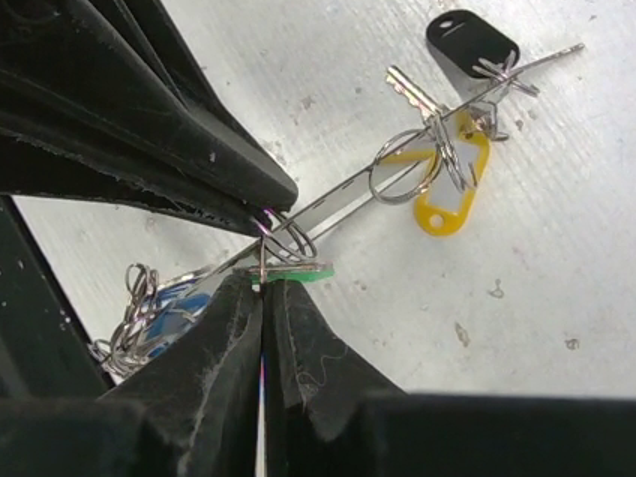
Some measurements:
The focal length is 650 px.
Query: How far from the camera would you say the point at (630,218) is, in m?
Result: 0.274
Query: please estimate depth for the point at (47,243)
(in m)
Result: 0.318
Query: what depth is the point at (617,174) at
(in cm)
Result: 27.3
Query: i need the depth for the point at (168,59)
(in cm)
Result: 14.8
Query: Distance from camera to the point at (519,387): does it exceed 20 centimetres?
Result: yes
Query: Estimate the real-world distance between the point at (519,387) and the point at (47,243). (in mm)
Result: 231
